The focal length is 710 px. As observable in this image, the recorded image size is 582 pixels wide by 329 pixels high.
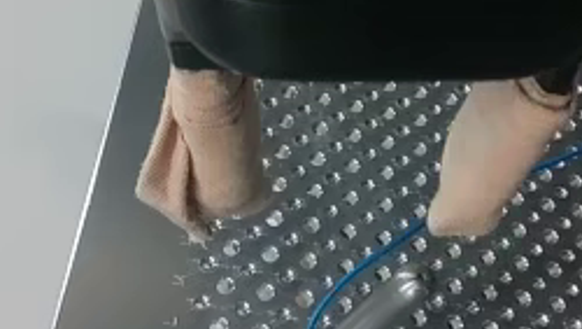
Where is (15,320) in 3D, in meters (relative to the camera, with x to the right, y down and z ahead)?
(-0.122, 0.069, 0.322)

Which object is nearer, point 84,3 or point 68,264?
point 68,264

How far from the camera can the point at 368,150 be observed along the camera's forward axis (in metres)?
0.402

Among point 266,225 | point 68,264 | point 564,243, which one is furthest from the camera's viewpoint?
point 564,243

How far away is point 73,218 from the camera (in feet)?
1.142

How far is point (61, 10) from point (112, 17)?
28 mm

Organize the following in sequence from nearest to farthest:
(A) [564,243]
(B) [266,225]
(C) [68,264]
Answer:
(C) [68,264] → (B) [266,225] → (A) [564,243]

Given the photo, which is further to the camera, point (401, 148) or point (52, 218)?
point (401, 148)

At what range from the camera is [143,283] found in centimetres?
34.1

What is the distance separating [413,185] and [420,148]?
0.027 m

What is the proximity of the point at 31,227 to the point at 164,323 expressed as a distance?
78 millimetres

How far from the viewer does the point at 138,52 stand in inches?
15.68

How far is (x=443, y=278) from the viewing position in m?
0.375

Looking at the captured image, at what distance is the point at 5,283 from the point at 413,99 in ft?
0.799

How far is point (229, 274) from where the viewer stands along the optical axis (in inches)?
13.86

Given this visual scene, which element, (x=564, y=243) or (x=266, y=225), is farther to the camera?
(x=564, y=243)

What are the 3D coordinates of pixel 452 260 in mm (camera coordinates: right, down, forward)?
(88, 52, 382)

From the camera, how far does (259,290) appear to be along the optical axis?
35.2 centimetres

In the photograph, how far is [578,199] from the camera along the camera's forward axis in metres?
0.419

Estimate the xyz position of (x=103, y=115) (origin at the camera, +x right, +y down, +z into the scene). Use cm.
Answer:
(-9.9, -2.6, 37.6)

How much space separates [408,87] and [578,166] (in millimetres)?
116

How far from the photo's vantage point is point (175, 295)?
1.121 feet

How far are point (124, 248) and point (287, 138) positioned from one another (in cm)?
10.6
